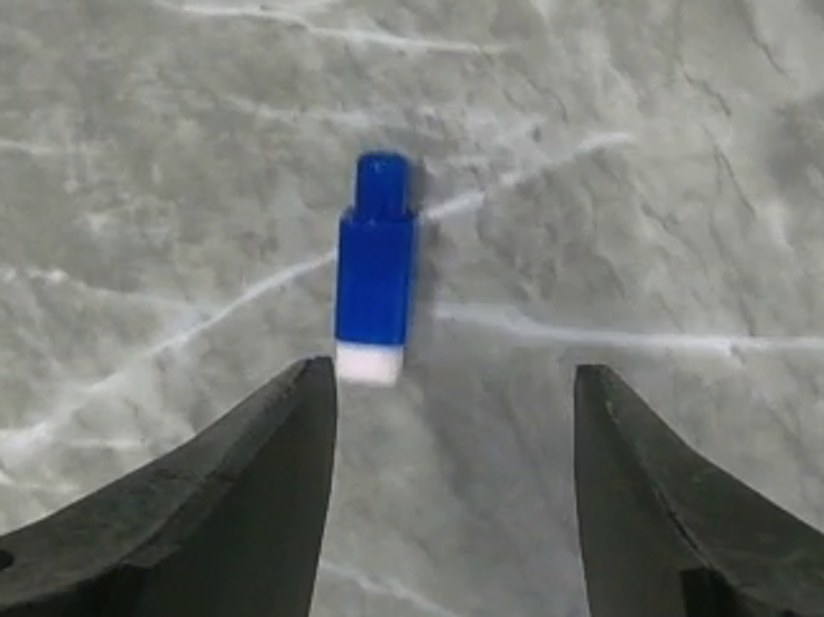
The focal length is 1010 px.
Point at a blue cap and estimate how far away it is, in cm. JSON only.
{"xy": [376, 228], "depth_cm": 17.2}
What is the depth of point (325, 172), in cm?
18.0
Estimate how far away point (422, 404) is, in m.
0.19
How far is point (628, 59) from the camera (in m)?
0.17
